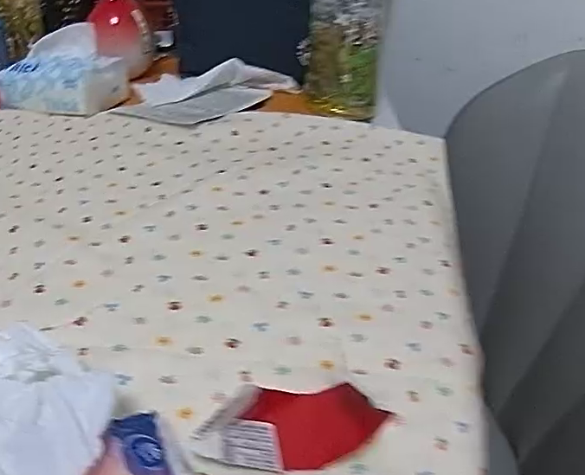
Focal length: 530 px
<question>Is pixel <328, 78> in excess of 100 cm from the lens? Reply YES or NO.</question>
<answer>NO</answer>
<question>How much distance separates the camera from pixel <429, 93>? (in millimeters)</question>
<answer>1016 mm</answer>
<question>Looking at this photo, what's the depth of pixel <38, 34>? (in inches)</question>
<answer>30.1 in</answer>
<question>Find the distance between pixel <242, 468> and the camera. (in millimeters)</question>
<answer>221 mm</answer>
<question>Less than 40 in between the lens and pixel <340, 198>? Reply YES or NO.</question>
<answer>YES</answer>
